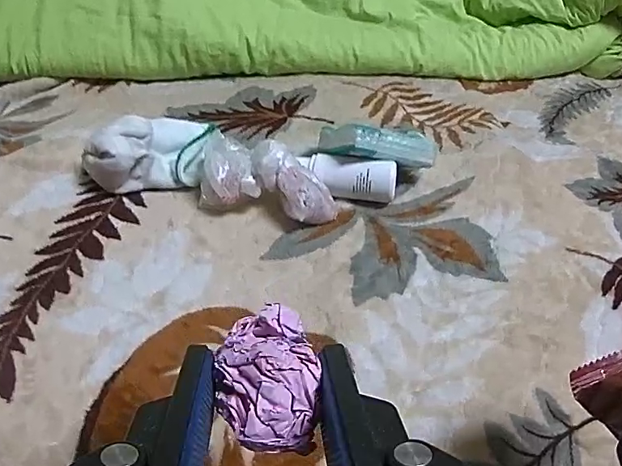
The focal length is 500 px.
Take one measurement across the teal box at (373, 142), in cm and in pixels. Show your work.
Physical size: about 8.6 cm
Endpoints: (320, 132), (435, 154)
Size in pixels = sqrt((435 - 320)^2 + (154 - 132)^2) = 117 px
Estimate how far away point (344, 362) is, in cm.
10.9
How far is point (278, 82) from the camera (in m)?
0.516
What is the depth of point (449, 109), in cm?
46.4
